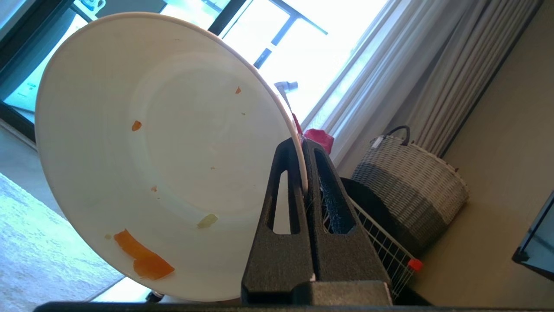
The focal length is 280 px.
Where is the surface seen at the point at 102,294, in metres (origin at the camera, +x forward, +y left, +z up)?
(1.023, 0.649, -0.508)

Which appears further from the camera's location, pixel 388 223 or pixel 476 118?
pixel 476 118

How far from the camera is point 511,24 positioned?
4.275 ft

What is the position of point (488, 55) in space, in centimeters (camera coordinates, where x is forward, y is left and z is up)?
(129.1, -98.1, 47.2)

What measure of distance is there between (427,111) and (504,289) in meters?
0.790

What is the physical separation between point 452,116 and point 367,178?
0.602m

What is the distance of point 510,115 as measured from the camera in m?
1.073

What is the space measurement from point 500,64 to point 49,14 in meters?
2.578

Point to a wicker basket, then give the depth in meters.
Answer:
(411, 181), 0.930 meters

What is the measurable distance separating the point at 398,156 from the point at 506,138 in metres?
0.428

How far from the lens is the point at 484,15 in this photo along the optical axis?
1.277 metres

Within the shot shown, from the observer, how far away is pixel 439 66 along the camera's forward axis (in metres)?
1.310

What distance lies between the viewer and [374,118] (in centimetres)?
130.1

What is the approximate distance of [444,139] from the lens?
127.4cm

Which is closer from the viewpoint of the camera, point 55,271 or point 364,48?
point 55,271

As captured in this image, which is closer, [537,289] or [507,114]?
[537,289]

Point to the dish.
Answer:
(165, 156)

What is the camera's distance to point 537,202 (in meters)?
0.777

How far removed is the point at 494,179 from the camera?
3.118ft
